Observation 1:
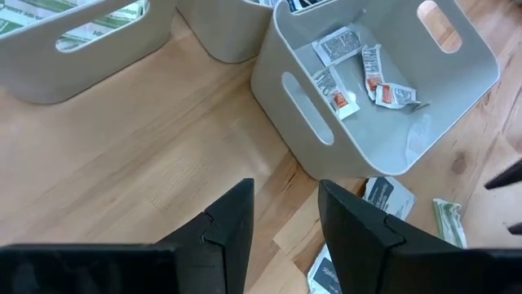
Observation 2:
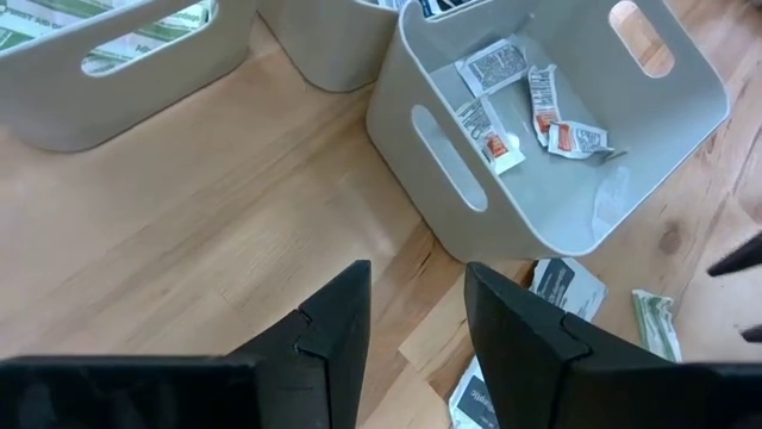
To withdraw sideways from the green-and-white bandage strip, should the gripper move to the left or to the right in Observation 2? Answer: left
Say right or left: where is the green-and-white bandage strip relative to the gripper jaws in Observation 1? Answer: right
